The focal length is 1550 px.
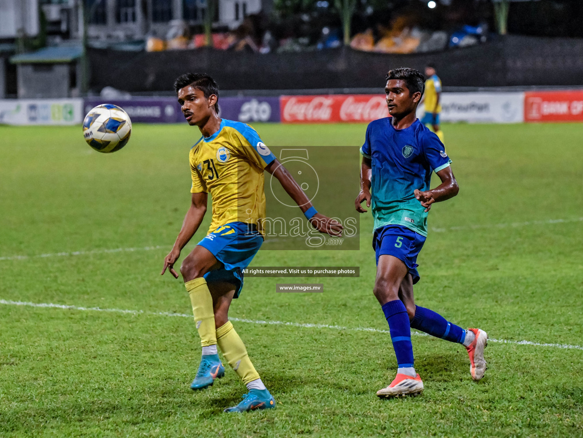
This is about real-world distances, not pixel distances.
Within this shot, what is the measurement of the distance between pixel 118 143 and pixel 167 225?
10.5 meters

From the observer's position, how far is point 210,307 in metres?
8.49

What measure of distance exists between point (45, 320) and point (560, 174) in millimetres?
18997

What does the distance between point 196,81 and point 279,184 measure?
50.1ft

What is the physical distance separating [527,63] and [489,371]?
180 feet

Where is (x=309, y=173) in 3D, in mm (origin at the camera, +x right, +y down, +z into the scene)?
(359, -925, 31530)

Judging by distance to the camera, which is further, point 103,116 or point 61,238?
point 61,238

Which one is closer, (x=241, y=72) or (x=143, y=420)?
(x=143, y=420)

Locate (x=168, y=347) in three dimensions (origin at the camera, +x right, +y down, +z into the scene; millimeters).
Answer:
(-838, 874, 10590)

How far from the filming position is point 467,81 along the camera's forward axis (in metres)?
64.7

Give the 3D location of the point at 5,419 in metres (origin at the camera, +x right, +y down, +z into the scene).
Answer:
(-1.46, 1.02, 7.91)

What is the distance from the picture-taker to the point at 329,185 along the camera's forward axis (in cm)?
2768

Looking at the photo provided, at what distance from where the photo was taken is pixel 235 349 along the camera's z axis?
27.1 feet

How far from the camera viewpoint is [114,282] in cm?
1454

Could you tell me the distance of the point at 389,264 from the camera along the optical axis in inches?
339

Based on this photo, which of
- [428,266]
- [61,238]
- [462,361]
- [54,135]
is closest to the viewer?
[462,361]

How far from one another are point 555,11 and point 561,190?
45.9m

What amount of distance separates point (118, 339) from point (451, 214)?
38.3 ft

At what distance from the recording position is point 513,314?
12.0m

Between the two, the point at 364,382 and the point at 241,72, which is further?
the point at 241,72

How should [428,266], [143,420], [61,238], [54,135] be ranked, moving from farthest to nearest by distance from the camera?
[54,135], [61,238], [428,266], [143,420]

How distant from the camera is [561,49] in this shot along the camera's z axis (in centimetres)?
6261

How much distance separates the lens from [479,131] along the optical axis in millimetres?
49974
